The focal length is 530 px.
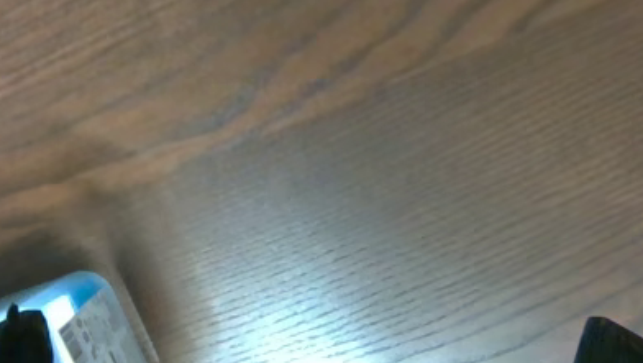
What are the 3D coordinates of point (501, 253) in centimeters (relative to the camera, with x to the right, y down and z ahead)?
(9.9, 4.0, 29.8)

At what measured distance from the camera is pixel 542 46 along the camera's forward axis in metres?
0.275

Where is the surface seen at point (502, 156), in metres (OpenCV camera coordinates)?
(0.097, -0.013, 0.287)

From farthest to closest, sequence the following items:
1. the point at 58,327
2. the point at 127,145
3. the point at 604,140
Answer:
the point at 127,145
the point at 604,140
the point at 58,327

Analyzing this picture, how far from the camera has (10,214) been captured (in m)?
0.316

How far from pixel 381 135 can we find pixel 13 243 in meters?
0.230

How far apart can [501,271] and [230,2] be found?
0.210m

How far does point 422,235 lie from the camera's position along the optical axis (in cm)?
29.9

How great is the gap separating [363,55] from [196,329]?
188mm

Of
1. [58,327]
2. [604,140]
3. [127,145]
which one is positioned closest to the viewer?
[58,327]

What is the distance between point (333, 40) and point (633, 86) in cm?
15.8

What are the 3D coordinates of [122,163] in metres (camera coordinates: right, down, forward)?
(-0.115, -0.011, 0.304)

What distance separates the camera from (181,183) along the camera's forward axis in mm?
304

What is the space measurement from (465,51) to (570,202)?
100 mm

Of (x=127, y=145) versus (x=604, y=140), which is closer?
(x=604, y=140)

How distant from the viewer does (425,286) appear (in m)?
0.305

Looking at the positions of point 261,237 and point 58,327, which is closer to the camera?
point 58,327

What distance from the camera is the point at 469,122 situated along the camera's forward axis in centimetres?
28.5

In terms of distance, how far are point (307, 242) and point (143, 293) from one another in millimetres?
105

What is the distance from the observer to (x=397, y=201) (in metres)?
0.296

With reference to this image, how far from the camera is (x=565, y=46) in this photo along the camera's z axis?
10.78 inches

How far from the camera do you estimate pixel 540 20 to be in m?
0.272

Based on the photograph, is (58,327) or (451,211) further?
(451,211)
